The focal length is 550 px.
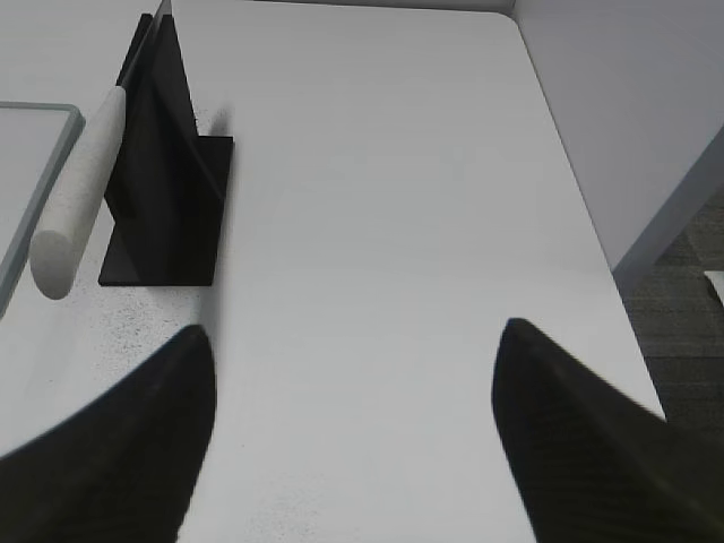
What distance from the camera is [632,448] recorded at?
7.2 centimetres

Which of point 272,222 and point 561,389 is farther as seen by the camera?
point 272,222

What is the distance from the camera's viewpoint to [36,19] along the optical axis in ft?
1.873

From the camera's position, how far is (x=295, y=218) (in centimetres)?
43.5

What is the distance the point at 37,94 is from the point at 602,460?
0.562 m

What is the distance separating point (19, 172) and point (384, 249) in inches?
11.51

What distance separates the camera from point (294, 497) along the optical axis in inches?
12.32

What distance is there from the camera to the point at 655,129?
372mm

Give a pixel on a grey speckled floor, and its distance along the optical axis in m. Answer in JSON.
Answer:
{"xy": [678, 294], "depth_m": 1.314}

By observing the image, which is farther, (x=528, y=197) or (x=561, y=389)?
(x=528, y=197)

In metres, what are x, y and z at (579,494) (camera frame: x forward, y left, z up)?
(0.083, -0.032, -0.036)

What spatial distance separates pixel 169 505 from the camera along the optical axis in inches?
3.58

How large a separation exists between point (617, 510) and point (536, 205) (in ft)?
1.340

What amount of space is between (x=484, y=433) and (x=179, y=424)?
0.280 metres

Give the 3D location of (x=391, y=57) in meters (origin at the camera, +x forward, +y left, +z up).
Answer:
(0.573, -0.028, 0.199)

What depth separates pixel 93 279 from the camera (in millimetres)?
390

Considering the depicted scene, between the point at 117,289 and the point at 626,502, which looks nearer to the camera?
the point at 626,502

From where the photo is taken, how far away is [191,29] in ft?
1.907
